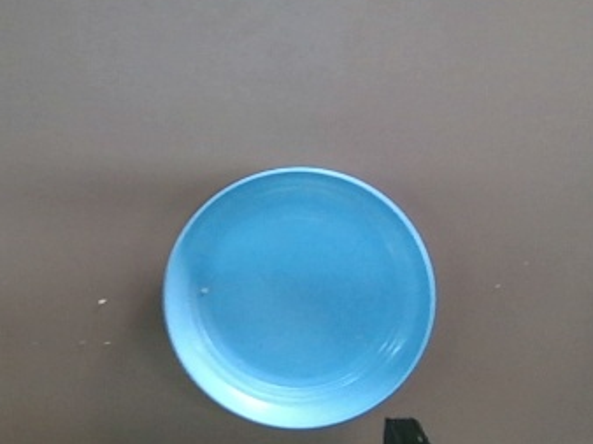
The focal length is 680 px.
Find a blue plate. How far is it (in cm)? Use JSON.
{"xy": [300, 279], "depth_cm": 51.4}
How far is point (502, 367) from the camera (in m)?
0.527
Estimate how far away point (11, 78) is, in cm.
50.9
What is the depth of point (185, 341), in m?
0.510
